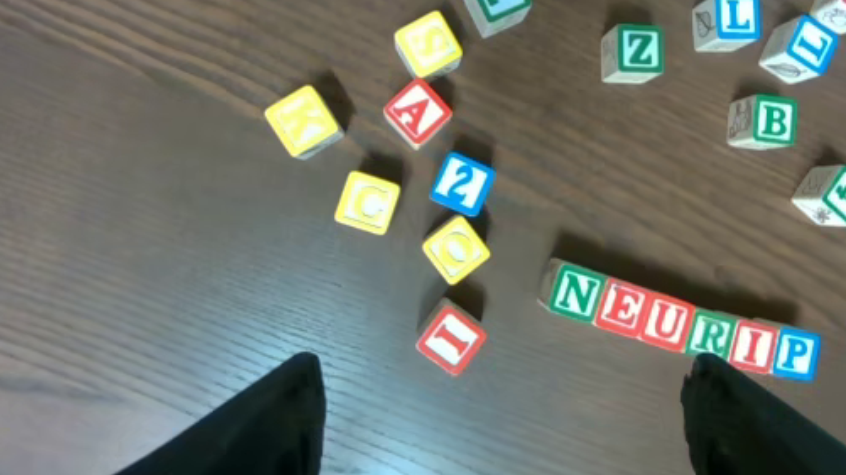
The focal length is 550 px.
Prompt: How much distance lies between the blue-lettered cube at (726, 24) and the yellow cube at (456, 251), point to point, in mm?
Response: roughly 220 mm

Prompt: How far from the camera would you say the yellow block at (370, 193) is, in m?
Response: roughly 0.31 m

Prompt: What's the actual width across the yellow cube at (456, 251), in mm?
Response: roughly 29 mm

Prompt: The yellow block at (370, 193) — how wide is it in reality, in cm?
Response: roughly 3 cm

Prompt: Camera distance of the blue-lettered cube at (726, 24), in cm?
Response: roughly 35 cm

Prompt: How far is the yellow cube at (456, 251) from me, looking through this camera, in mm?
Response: roughly 317 mm

